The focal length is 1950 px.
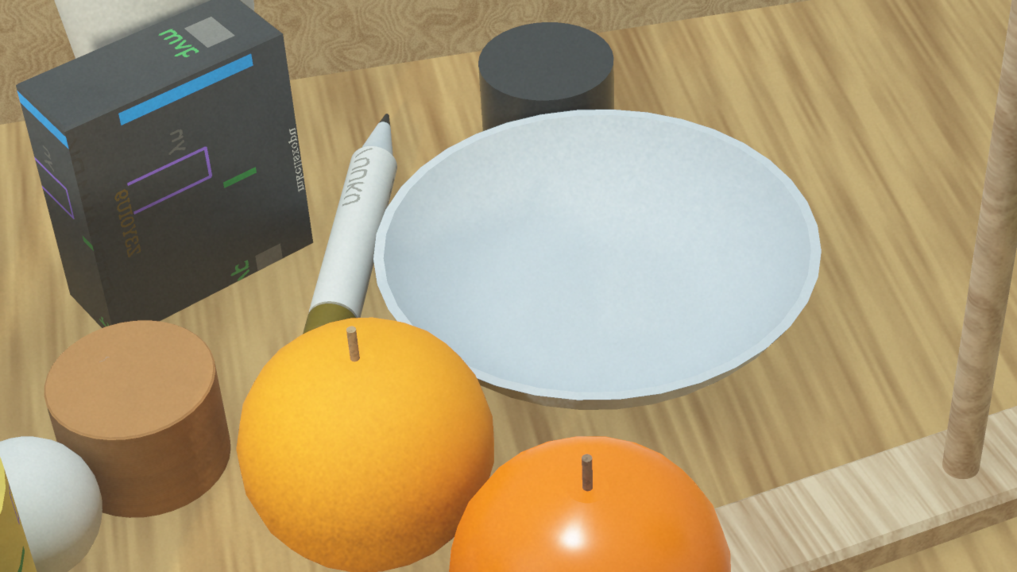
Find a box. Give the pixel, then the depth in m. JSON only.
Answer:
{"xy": [170, 162], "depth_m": 0.580}

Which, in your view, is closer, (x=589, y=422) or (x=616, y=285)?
(x=589, y=422)

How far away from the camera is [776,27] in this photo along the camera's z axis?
0.718 meters

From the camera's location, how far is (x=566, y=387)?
1.885 feet

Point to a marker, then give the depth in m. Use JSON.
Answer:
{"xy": [355, 231], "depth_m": 0.616}

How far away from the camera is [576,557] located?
45.3 cm

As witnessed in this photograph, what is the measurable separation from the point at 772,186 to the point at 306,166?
164 mm

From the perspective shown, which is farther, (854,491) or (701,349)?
(701,349)

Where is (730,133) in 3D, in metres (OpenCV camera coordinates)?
(0.076, -0.052, 0.671)

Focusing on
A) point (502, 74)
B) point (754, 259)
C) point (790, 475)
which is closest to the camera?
point (790, 475)

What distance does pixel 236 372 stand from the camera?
0.593 metres

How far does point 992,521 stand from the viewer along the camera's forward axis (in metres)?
0.530

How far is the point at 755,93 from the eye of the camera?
68.8 cm

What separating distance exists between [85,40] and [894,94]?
27.7 centimetres

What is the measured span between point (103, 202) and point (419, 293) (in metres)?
0.098

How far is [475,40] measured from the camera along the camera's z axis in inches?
41.58

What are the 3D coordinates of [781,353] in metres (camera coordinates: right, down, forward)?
(0.082, 0.020, 0.589)

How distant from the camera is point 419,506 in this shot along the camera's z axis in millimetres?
497

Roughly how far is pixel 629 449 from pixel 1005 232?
0.346 ft
